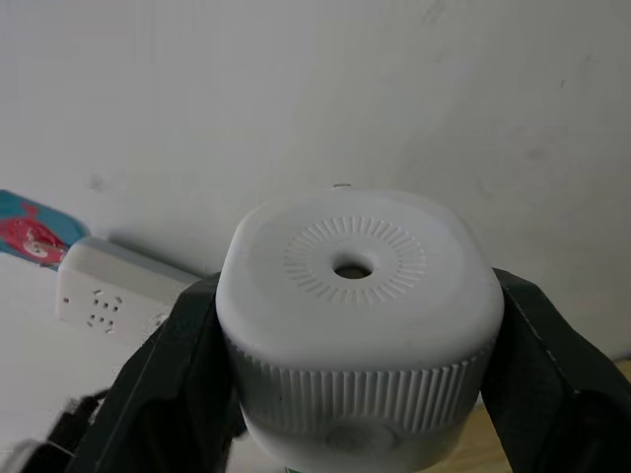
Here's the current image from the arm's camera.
Operator: Okay, how far behind the point at [307, 412] does the point at [125, 77] sit?
Robot: roughly 3.9 inches
Operator: Which is further into the scene, the point at [580, 170] or the point at [192, 311]?
Robot: the point at [580, 170]
Operator: Looking at this photo, what's the depth of the point at [538, 297]?
Robot: roughly 2.9 inches
Operator: Could you estimate how far the point at [471, 123] is from the camera?
Robot: roughly 6.3 inches
